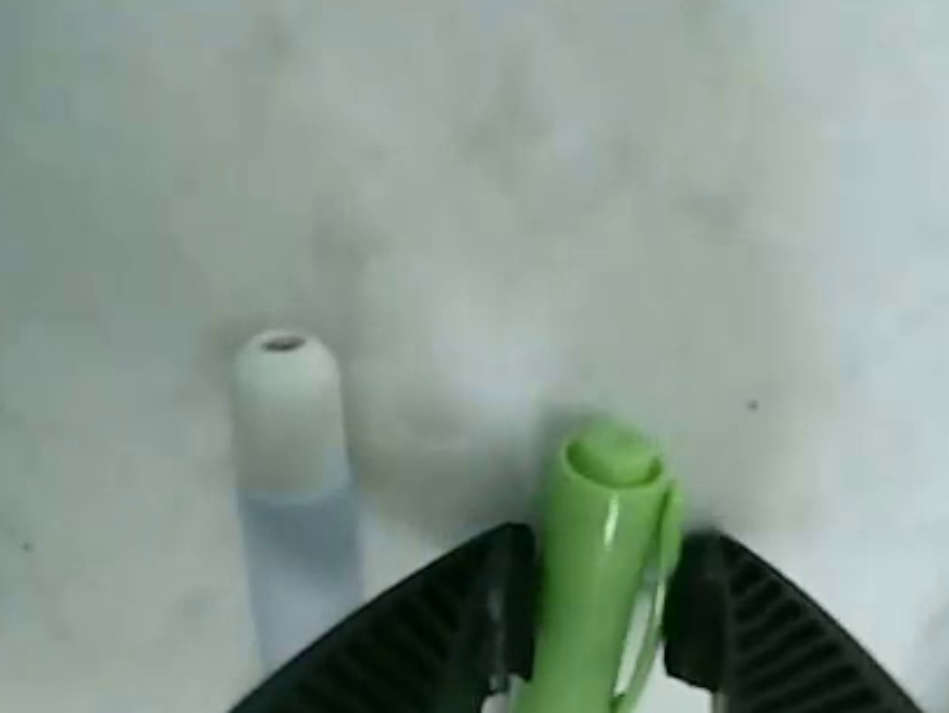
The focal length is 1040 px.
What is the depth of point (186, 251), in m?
0.121
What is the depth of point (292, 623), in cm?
14.1
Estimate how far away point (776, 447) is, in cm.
13.4
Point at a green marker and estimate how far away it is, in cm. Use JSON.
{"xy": [614, 512], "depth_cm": 12.9}
